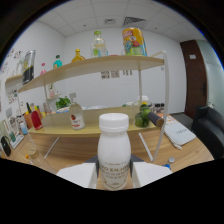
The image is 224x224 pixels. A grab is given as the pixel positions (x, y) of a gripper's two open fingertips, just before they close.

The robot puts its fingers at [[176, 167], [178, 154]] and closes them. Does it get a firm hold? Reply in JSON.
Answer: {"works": false, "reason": "misses"}

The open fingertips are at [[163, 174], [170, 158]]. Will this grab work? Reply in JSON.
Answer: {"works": true}

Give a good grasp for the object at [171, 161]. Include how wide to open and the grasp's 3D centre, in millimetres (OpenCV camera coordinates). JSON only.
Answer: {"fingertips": [[165, 160], [173, 169]], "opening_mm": 42, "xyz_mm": [159, 145, 167]}

